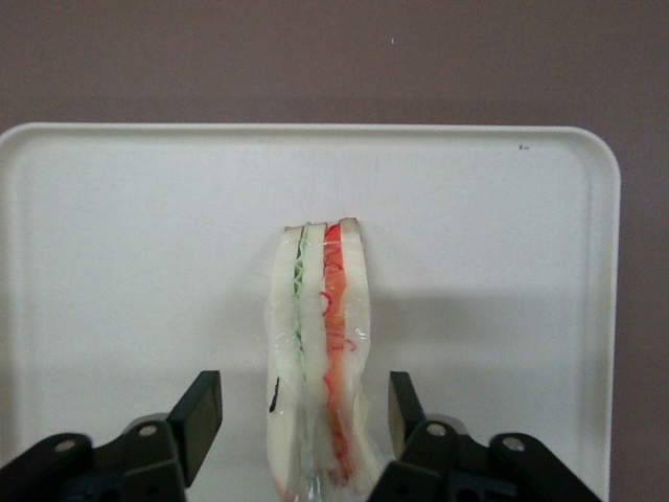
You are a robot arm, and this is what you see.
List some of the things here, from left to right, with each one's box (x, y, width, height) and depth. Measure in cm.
- white tray: [0, 124, 620, 377], 25.0 cm
- plastic wrapped sandwich: [268, 218, 112, 284], 18.5 cm

